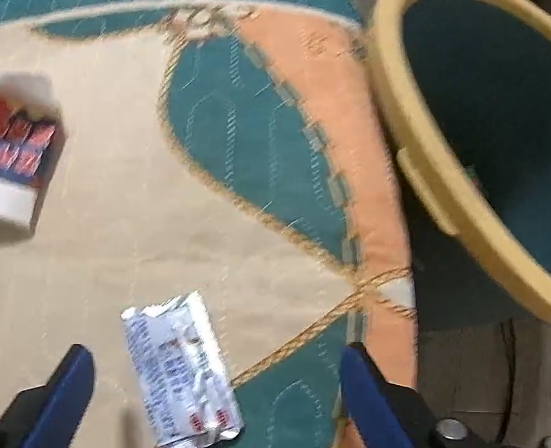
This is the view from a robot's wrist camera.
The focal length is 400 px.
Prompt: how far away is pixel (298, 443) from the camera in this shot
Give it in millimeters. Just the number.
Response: 133

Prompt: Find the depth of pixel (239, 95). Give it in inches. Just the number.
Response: 7.4

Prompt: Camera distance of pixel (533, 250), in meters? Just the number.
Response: 0.329

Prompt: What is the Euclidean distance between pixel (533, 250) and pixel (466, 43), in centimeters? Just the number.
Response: 20.0

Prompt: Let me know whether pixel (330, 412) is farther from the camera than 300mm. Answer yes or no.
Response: no

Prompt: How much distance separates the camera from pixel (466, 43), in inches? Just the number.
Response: 10.9

